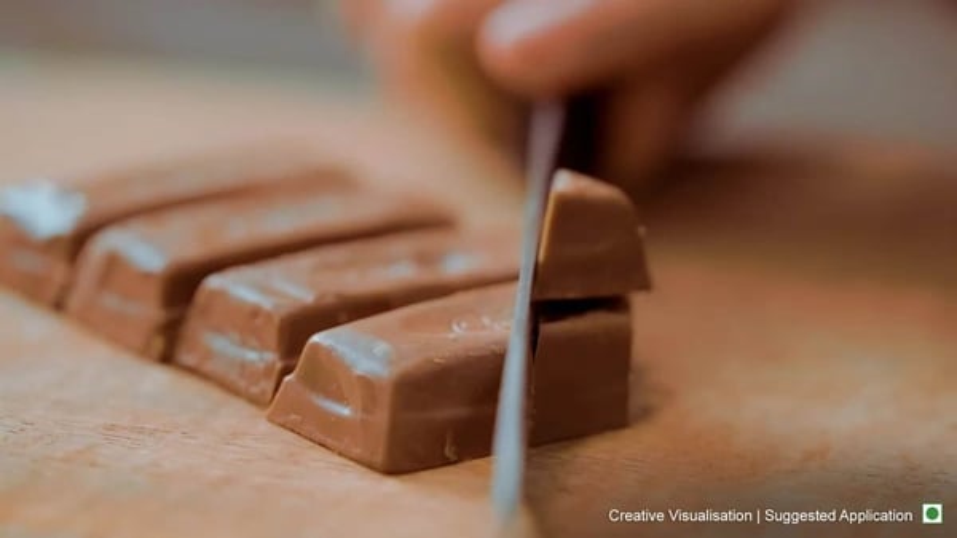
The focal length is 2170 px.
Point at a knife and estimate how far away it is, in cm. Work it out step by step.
Position in the image: (523, 321)
Edge pixels: (501, 532), (552, 101)
Size in pixels = √((552 - 501)² + (532 - 101)²) = 434 px
Real size ≈ 5.2 cm
Depth = focal length · real size / size in pixels = 2170 · 5.2 / 434 = 26.0 cm
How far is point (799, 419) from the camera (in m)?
0.295
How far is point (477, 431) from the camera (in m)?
0.275
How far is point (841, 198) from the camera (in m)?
0.403
